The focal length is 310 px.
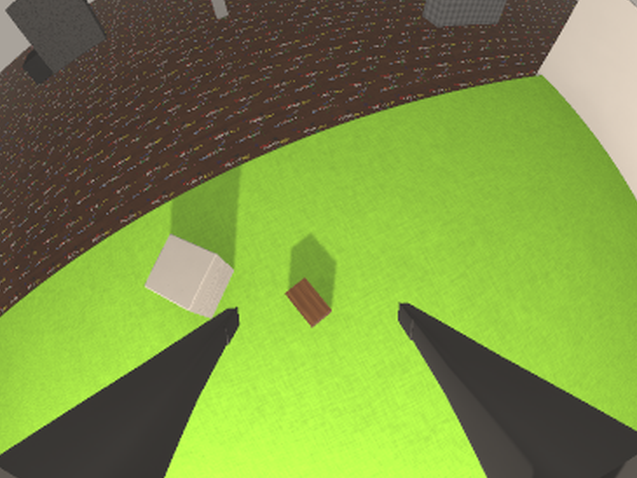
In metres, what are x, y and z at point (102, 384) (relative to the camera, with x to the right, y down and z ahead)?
(-0.240, 0.153, 0.257)

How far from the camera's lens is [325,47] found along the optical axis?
4.725 feet

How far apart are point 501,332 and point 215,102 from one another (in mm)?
1451

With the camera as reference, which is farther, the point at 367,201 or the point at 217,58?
the point at 217,58

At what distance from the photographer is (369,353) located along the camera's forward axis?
0.265m

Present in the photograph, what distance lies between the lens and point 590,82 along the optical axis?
1.061ft

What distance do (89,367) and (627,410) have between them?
66.6cm

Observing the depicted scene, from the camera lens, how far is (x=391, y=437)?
235 millimetres

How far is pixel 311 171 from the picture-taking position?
33.6cm

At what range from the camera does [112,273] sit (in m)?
0.304

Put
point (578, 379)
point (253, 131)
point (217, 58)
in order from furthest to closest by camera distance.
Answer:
1. point (217, 58)
2. point (253, 131)
3. point (578, 379)

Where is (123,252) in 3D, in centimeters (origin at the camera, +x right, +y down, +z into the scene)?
(-22.6, 1.0, 31.2)

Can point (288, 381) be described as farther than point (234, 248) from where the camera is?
No

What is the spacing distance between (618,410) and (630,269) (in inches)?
7.64

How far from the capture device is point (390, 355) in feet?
0.864

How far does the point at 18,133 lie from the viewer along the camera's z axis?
148.5cm

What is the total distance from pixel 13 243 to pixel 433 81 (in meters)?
2.364

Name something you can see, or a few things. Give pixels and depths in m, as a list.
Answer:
- block (308, 302): 0.264 m
